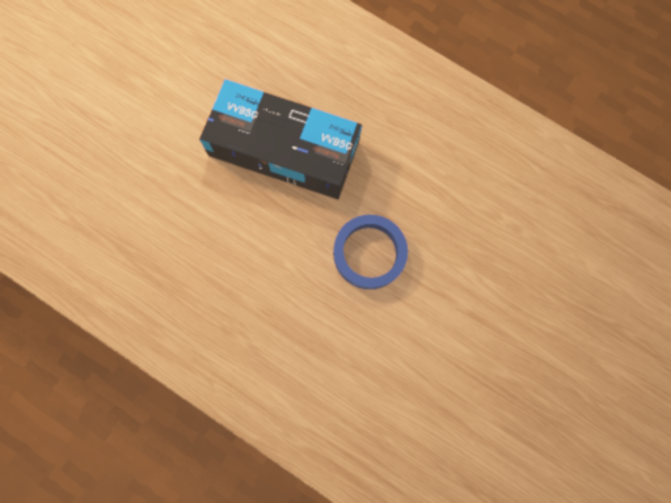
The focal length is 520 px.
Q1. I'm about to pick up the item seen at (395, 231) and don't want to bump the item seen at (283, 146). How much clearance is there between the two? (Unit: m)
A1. 0.039 meters.

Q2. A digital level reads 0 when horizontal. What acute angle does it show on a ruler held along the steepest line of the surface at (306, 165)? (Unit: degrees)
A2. 1°.

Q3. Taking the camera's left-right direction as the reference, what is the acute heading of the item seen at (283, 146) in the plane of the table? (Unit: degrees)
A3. 19°.

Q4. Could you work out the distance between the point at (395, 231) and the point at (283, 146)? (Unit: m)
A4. 0.193 meters.

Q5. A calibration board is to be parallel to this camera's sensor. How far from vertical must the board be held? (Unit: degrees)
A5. 78°.

